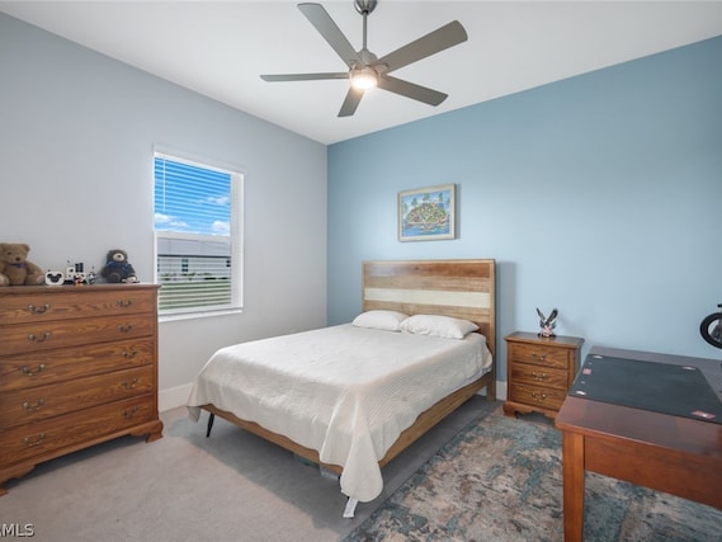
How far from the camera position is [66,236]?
2519 millimetres

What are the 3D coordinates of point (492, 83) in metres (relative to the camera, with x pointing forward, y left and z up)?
(3.20, -1.19, 1.70)

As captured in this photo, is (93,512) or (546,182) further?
(546,182)

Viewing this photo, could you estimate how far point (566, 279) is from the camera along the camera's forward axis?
3.18 m

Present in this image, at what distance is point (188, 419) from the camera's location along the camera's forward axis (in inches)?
115

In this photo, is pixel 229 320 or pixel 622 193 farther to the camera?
pixel 229 320

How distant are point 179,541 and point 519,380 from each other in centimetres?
264

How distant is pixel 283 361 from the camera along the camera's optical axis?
2357 millimetres

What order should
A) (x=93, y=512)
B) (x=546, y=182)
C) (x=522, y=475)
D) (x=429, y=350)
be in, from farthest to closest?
1. (x=546, y=182)
2. (x=429, y=350)
3. (x=522, y=475)
4. (x=93, y=512)

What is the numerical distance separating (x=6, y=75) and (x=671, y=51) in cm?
478

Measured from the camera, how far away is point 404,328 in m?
3.53

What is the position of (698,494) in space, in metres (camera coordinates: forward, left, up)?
(1.12, -1.05, -0.69)

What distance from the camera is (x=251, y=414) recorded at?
2.25m

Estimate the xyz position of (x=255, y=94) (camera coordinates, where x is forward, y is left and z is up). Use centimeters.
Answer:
(334, 102, 171)

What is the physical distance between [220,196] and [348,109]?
5.86ft

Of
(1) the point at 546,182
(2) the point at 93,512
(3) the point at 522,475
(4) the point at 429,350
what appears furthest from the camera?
(1) the point at 546,182

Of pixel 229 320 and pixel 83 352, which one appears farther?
pixel 229 320

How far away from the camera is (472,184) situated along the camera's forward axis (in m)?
3.68

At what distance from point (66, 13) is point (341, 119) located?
7.96ft

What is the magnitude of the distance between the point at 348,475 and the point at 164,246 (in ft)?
8.57

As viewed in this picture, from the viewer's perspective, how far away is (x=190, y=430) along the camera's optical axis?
2.73m

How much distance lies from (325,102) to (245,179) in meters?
1.18

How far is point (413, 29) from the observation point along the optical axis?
2427 millimetres
